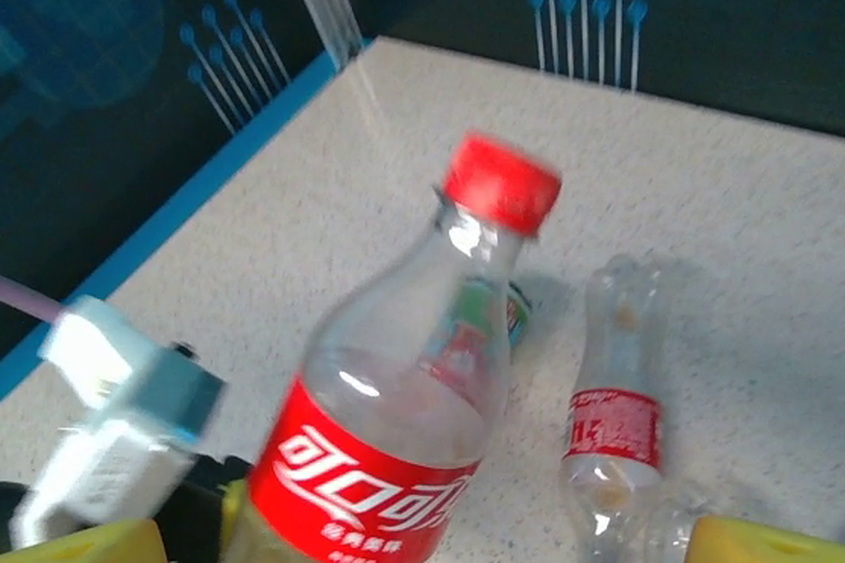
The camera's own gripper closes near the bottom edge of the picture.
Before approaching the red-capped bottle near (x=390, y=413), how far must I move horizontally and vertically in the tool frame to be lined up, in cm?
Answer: 0.8 to the left, 2.0 down
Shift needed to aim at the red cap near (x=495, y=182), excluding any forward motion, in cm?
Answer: 1.9 to the right, 3.8 up
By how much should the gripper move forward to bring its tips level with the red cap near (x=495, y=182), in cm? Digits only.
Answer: 8.9
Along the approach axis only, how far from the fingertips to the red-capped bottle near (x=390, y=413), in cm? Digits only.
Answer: 6.8
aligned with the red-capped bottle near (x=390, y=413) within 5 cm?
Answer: Yes
